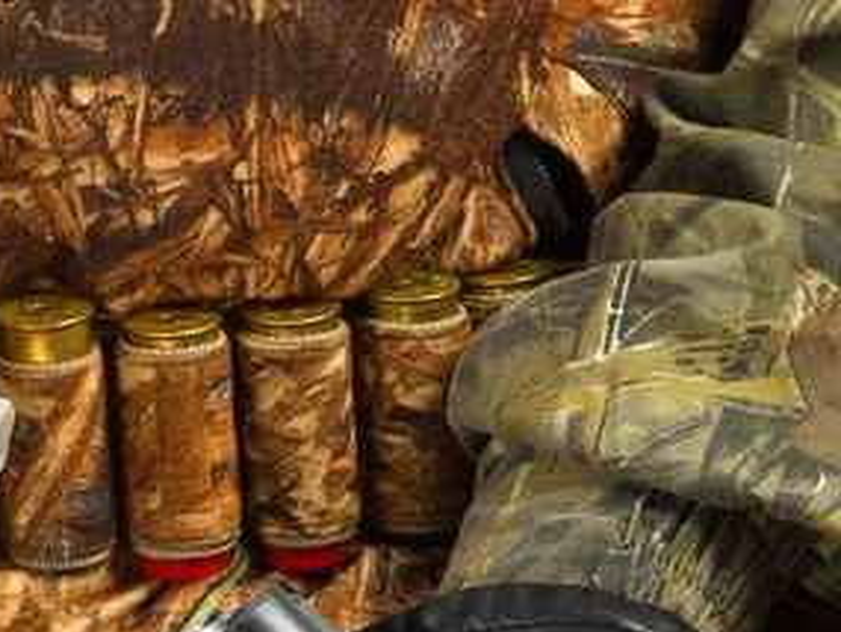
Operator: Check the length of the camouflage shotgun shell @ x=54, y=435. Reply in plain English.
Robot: That's around 6.8 centimetres.
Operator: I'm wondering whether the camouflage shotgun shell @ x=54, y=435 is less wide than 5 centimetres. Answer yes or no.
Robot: Yes.
